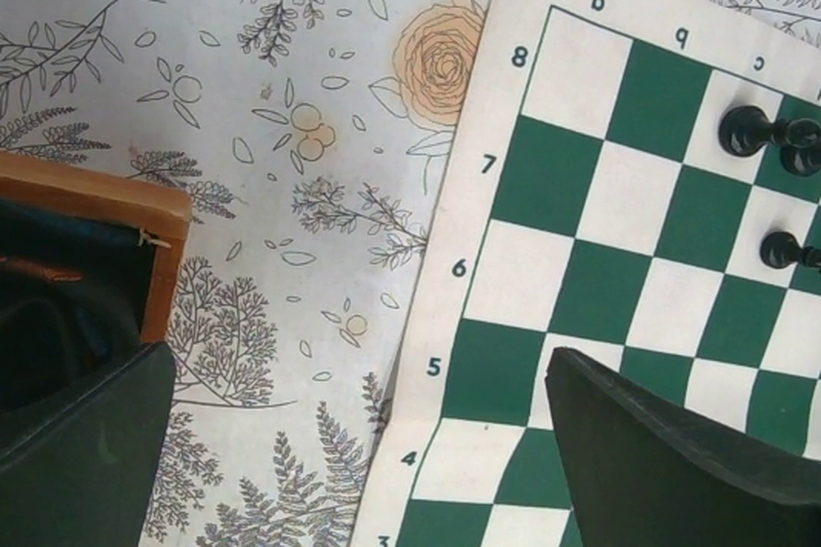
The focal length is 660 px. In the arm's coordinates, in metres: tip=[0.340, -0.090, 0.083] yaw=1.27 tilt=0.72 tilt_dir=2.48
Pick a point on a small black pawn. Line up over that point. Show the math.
Small black pawn: pixel (783, 252)
Spot straight below the gripper: (296, 286)
Gap right in the picture: about 0.197 m
Gap up in the picture: about 0.004 m
Picture right, in the arm's axes = (cos(yaw), sin(yaw)) = (cos(1.27), sin(1.27)) = (0.296, 0.955)
Picture up, in the arm's axes = (-sin(yaw), cos(yaw)) = (-0.955, 0.296)
Move = gap right * picture right + gap up * picture up = 0.197 * (0.296, 0.955) + 0.004 * (-0.955, 0.296) = (0.054, 0.189) m
Target = tip + move = (0.340, -0.090) + (0.054, 0.189) = (0.394, 0.099) m
Distance to move = sqrt(0.054^2 + 0.189^2) = 0.197 m
Lined up before moving (within 0.02 m)? 0.197 >= 0.02, so no
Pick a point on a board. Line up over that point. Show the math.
Board: pixel (601, 223)
Spot straight below the gripper: (296, 286)
Gap right in the picture: about 0.115 m
Gap up in the picture: about 0.018 m
Picture right, in the arm's axes = (cos(yaw), sin(yaw)) = (cos(1.27), sin(1.27)) = (0.296, 0.955)
Picture up, in the arm's axes = (-sin(yaw), cos(yaw)) = (-0.955, 0.296)
Move = gap right * picture right + gap up * picture up = 0.115 * (0.296, 0.955) + 0.018 * (-0.955, 0.296) = (0.017, 0.115) m
Target = tip + move = (0.340, -0.090) + (0.017, 0.115) = (0.357, 0.025) m
Distance to move = sqrt(0.017^2 + 0.115^2) = 0.116 m
Lined up before moving (within 0.02 m)? 0.116 >= 0.02, so no
